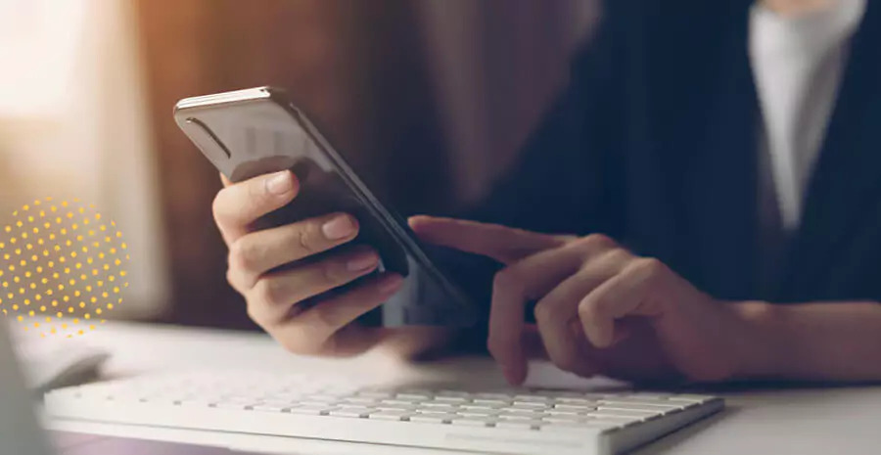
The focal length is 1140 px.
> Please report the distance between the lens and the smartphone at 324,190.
0.466 m
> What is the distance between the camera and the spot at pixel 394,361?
0.584 m
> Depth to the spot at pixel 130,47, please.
0.553 m
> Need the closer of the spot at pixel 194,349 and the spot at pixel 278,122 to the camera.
the spot at pixel 278,122
